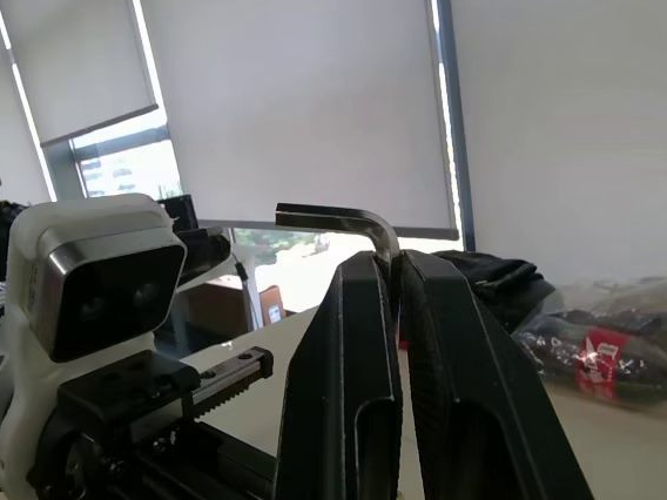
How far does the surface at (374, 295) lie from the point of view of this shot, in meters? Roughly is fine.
Close to 0.08 m.
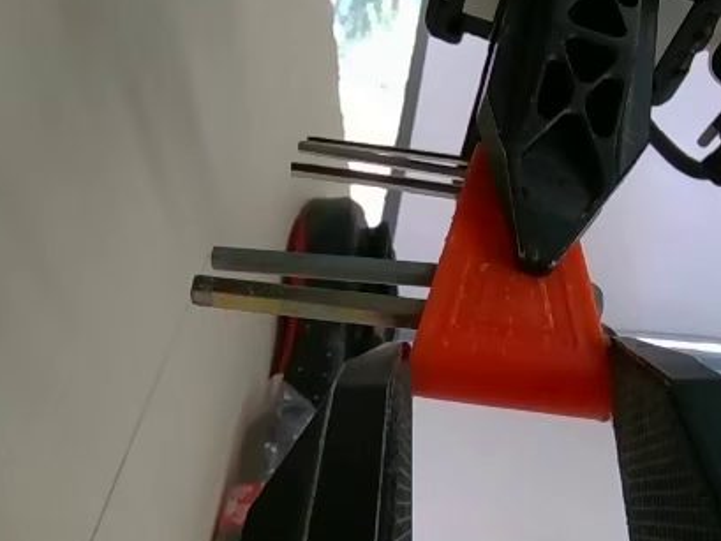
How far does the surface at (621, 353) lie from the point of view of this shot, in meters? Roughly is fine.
Close to 0.09 m.
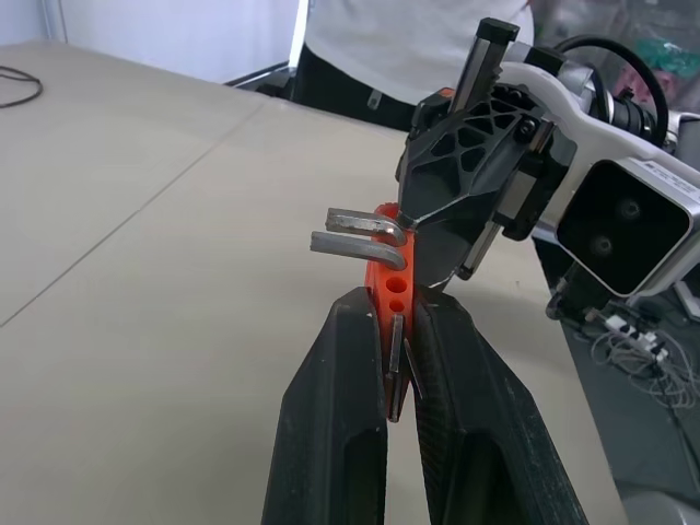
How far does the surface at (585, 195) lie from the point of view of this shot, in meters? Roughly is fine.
Close to 0.16 m.
